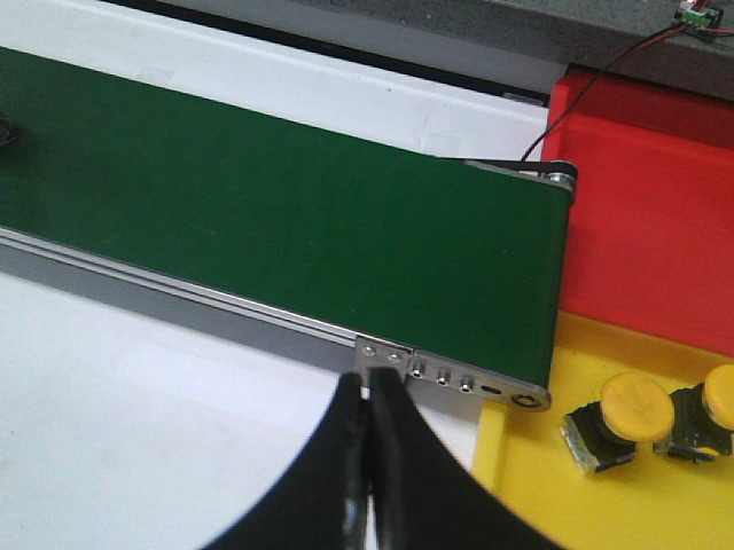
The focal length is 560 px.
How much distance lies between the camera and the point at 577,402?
1.246 ft

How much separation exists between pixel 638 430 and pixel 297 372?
0.208m

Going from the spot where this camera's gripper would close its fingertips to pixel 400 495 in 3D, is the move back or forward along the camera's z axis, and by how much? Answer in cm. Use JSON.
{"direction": "back", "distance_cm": 4.6}

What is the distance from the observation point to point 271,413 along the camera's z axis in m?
0.368

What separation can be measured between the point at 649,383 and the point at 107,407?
12.81 inches

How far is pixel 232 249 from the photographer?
35.1 centimetres

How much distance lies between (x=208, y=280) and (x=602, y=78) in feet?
1.249

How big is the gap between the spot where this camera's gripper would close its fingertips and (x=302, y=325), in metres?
0.225

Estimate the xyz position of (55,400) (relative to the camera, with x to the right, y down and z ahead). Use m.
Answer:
(-0.197, 0.089, 0.365)

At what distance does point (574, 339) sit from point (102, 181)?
33.7cm

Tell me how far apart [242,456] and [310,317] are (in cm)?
10.1

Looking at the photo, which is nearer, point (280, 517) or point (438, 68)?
point (280, 517)

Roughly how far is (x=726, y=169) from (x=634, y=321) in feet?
0.724

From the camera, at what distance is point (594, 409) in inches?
13.17

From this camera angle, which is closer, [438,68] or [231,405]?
[231,405]

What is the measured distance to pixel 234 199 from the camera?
372mm

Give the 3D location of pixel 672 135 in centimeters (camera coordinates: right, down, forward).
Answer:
(28.1, -11.5, 51.8)

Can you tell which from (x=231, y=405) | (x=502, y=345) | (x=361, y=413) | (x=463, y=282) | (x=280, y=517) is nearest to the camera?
(x=280, y=517)

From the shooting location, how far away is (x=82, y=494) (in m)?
0.335

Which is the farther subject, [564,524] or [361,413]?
[564,524]

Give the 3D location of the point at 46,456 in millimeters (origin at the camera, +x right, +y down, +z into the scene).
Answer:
(-192, 118, 346)

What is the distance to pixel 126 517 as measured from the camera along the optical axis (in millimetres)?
330

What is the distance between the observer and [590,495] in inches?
13.67

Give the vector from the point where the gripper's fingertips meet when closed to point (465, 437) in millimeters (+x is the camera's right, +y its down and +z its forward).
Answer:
(63, 81, 249)

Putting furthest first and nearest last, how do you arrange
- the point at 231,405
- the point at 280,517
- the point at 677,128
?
the point at 677,128
the point at 231,405
the point at 280,517

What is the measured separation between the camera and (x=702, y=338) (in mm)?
376

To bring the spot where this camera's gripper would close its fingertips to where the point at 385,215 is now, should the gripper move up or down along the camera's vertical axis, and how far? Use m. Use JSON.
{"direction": "up", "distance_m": 0.062}
